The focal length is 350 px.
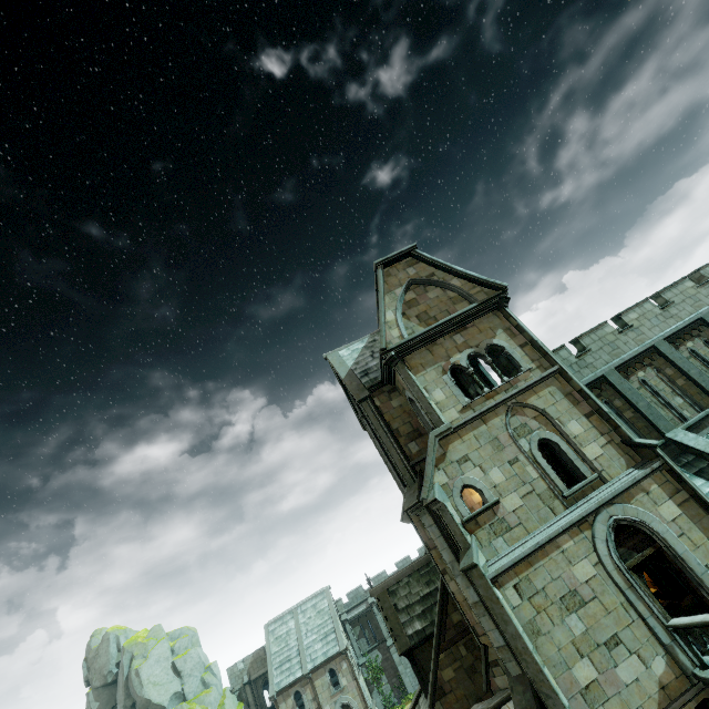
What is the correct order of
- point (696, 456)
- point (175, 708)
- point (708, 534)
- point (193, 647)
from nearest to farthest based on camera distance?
point (708, 534) → point (696, 456) → point (175, 708) → point (193, 647)

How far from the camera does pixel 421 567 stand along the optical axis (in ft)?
71.6

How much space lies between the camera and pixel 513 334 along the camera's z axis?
15.7 m

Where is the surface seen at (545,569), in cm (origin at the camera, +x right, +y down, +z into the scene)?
(601, 678, 1115)

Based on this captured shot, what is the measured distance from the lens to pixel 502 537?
1188 centimetres

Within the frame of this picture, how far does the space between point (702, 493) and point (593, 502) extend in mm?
3676

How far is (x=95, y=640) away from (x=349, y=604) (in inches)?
1548

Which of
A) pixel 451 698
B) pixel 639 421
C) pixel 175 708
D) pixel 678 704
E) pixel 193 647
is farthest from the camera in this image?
pixel 193 647

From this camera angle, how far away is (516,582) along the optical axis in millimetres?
11055

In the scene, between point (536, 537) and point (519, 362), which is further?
point (519, 362)

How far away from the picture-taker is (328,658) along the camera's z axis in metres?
37.4

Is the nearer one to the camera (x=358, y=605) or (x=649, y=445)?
(x=649, y=445)

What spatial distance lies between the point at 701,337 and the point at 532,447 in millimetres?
12128

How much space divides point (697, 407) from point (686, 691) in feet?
37.4

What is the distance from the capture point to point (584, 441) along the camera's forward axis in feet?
43.2

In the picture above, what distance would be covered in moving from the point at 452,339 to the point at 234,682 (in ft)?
163

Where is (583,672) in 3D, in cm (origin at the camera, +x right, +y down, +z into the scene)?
(638, 889, 989)

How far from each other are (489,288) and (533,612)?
12.4 m

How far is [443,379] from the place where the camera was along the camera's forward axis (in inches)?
587

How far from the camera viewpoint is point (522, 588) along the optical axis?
1096 cm

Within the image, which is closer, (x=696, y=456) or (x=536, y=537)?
(x=536, y=537)

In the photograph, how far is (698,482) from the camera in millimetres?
13508

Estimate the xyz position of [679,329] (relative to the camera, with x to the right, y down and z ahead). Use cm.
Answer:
(1615, -124, 1761)
